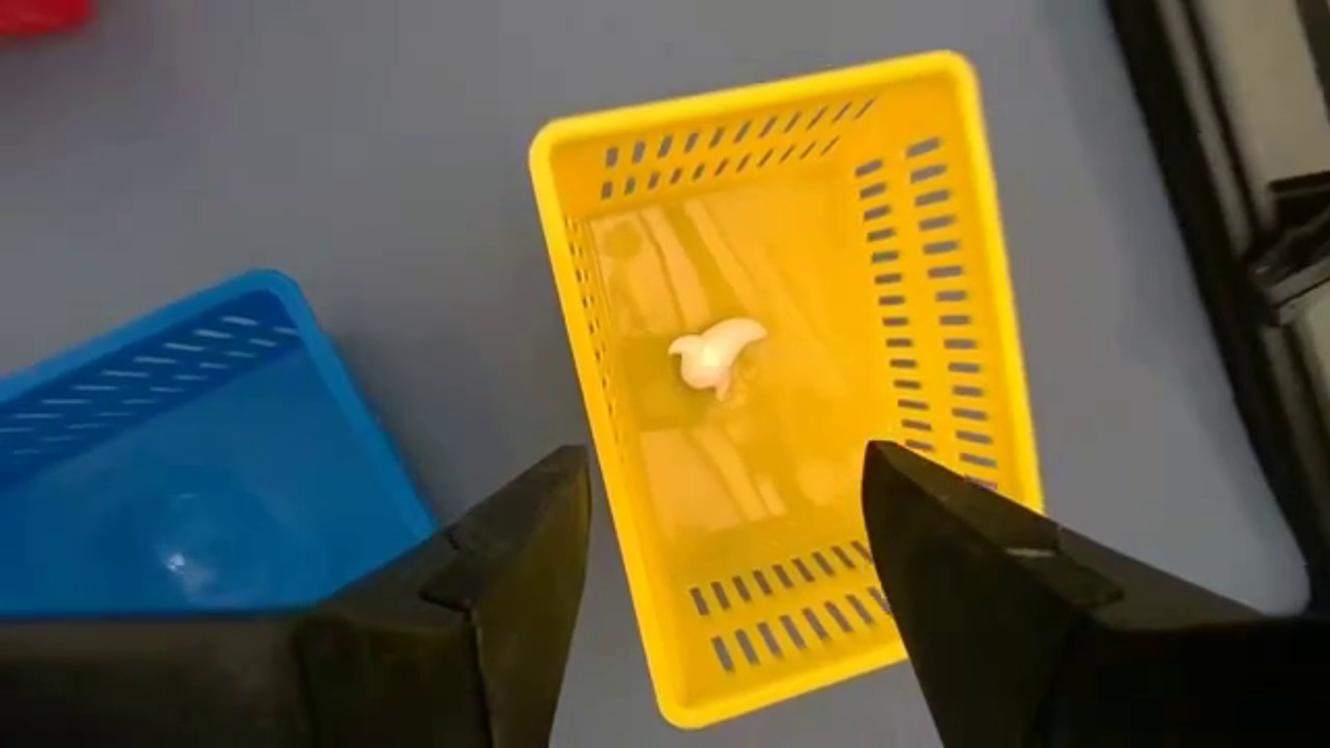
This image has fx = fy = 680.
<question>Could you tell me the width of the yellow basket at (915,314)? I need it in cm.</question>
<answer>I'd say 11.4 cm.</answer>
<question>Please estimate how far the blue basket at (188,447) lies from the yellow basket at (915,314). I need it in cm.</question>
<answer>~22.0 cm</answer>
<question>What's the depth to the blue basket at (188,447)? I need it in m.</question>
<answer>About 0.195 m.</answer>
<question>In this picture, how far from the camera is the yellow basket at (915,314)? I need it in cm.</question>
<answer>It's about 20.6 cm away.</answer>
